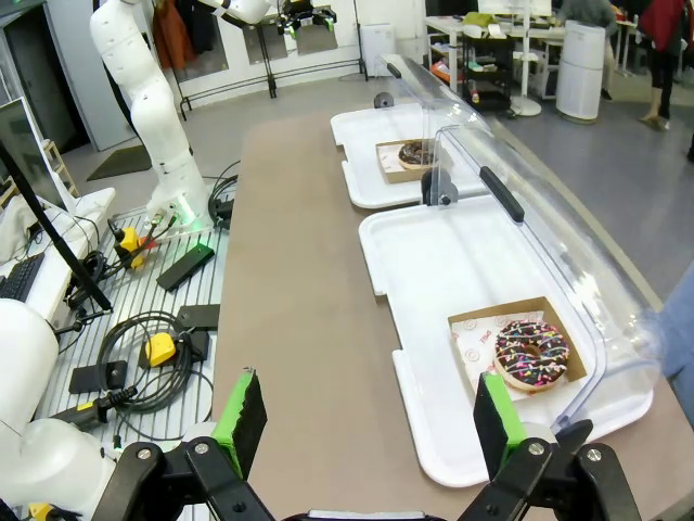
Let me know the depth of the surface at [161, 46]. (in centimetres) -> 326.9 centimetres
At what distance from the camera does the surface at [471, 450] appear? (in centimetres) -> 38.3 centimetres
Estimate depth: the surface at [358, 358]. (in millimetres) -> 499 millimetres
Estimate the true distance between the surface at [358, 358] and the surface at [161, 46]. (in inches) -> 163.5 inches
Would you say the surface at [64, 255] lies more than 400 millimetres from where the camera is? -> yep
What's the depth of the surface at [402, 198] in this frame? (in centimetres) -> 69.7 centimetres
